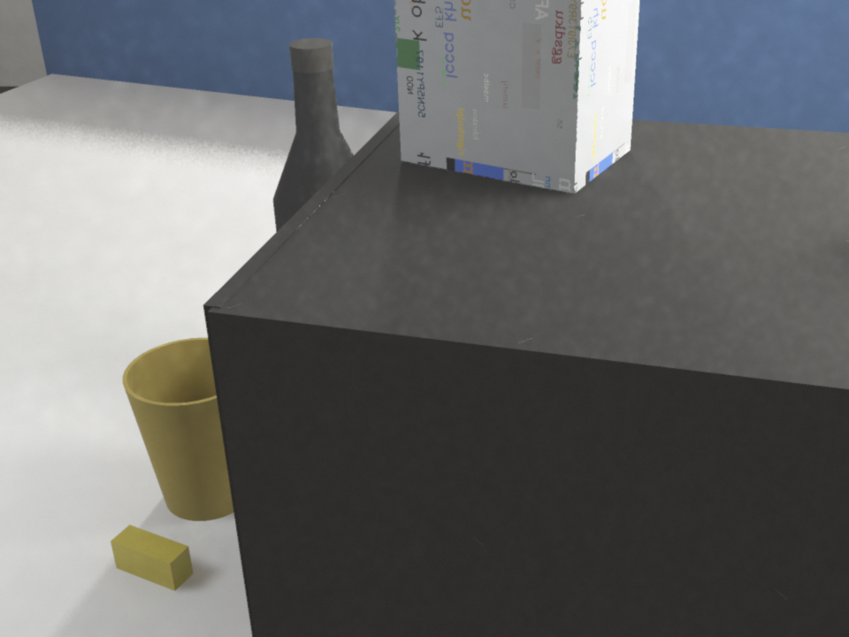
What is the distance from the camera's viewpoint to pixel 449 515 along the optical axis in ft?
1.345

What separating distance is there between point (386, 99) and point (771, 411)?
1.290 m

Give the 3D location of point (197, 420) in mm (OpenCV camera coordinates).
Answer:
(-151, 68, 715)

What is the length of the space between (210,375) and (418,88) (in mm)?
358

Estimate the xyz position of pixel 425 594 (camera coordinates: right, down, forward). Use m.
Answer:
(0.001, 0.111, 0.433)

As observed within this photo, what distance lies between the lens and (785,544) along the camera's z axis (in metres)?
0.372

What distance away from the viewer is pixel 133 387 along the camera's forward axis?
0.749m

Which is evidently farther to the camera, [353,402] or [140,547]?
[140,547]

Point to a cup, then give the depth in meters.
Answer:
(181,426), 0.716 meters

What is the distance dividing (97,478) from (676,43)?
0.920m

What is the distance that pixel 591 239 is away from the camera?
44.3 cm

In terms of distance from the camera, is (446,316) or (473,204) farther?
(473,204)

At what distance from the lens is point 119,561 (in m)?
0.721

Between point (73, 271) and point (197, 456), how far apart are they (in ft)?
1.589

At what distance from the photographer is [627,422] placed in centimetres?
36.7

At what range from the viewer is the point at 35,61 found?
4130mm

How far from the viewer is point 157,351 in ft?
2.534

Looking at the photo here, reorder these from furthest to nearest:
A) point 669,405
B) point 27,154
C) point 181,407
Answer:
point 27,154 > point 181,407 > point 669,405
